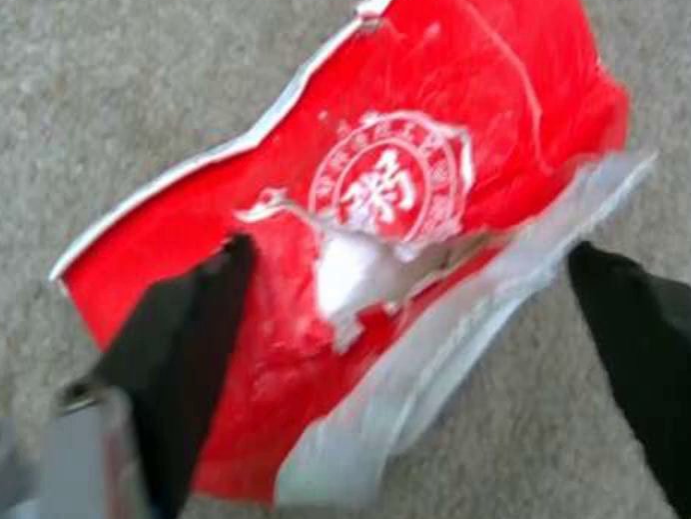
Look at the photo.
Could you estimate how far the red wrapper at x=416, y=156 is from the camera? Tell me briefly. The camera is separated from the red wrapper at x=416, y=156 by 0.122 meters.
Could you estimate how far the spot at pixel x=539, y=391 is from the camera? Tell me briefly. The camera is separated from the spot at pixel x=539, y=391 by 0.156 meters.
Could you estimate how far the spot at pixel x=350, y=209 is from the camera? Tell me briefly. The camera is separated from the spot at pixel x=350, y=209 by 0.123 meters.
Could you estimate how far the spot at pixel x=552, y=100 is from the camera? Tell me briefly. The camera is separated from the spot at pixel x=552, y=100 by 0.129 meters.
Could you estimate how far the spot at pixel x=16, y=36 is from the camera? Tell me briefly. The camera is separated from the spot at pixel x=16, y=36 by 0.157 meters.
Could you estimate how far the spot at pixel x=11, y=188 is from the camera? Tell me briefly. The camera is separated from the spot at pixel x=11, y=188 by 0.150 meters.
